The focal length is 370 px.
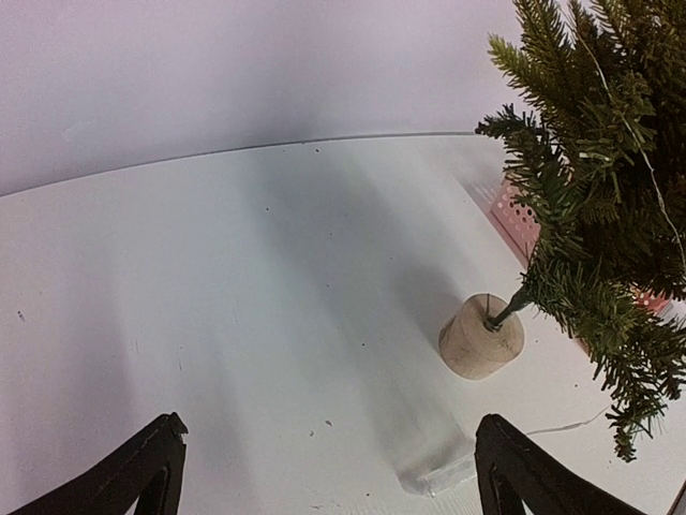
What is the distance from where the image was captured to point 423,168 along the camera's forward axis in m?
0.537

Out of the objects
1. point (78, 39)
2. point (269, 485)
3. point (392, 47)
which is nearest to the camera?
point (269, 485)

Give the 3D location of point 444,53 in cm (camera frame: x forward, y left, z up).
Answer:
(50.9, -17.9, 31.8)

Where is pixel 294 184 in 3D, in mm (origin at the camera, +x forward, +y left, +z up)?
(457, 49, 86)

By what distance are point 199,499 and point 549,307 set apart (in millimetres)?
293

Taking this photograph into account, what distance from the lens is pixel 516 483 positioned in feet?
0.222

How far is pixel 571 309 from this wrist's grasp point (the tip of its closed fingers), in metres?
0.129

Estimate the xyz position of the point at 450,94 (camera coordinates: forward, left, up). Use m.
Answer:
(0.587, -0.210, 0.278)

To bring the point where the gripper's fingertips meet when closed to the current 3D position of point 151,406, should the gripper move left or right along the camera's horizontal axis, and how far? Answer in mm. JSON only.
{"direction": "left", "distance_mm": 150}

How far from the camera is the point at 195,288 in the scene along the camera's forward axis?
0.338 metres

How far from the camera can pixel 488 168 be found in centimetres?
58.4

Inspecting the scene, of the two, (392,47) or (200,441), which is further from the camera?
(392,47)

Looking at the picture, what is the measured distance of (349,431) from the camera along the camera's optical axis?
28.1 centimetres

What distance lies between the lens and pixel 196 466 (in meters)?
0.238

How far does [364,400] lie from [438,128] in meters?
0.529

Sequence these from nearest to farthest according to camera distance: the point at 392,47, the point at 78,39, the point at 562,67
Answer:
the point at 562,67 < the point at 78,39 < the point at 392,47

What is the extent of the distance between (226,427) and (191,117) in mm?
372

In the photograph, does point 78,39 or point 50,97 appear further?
point 50,97

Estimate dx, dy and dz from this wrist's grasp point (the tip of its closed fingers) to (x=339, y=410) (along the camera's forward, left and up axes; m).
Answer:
(0.199, -0.006, -0.082)

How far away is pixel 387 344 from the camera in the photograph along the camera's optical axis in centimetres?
34.1

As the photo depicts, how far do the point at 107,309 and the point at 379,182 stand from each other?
0.369 metres

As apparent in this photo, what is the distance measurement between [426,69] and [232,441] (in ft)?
1.849

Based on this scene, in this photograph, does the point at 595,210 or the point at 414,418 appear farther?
the point at 414,418

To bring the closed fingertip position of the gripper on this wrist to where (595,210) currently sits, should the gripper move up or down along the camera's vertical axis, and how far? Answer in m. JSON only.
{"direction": "up", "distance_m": 0.074}

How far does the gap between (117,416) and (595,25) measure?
0.406 metres

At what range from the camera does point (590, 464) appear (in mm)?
283

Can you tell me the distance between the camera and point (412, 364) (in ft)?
1.092
